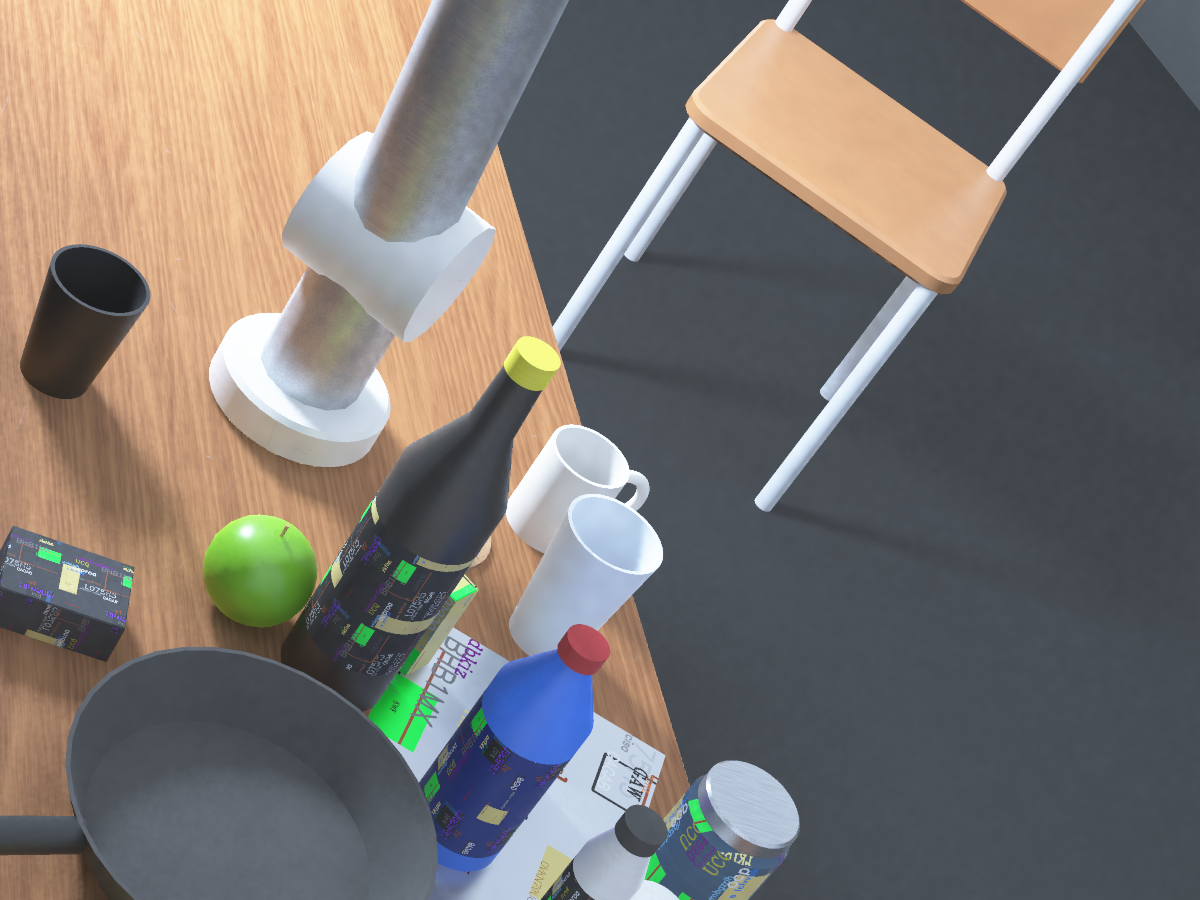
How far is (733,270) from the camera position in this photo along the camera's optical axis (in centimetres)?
377.9

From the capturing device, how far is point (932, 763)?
121.02 inches

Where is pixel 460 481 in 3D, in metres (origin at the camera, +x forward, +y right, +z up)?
(1.428, -0.086, -0.020)

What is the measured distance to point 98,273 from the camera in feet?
5.329

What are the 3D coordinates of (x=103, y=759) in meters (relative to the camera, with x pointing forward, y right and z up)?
(1.402, -0.302, -0.188)

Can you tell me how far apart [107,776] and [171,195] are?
0.626 m

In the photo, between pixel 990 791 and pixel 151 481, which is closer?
pixel 151 481

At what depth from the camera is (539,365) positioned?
1392mm

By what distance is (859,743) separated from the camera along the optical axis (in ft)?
9.924

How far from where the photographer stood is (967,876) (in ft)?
9.635

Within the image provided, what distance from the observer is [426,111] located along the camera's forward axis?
4.977 ft

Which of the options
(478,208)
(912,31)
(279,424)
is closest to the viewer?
(279,424)

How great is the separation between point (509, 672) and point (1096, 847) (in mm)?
1885

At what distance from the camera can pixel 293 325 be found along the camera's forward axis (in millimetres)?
1678

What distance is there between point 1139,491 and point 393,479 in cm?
269.7

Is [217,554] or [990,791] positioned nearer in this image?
[217,554]

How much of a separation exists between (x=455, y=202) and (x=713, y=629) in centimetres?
153.6

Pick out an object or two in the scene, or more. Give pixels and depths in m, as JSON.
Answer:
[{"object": "bottle", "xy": [512, 748], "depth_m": 1.422}, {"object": "mug", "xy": [566, 479], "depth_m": 1.736}]
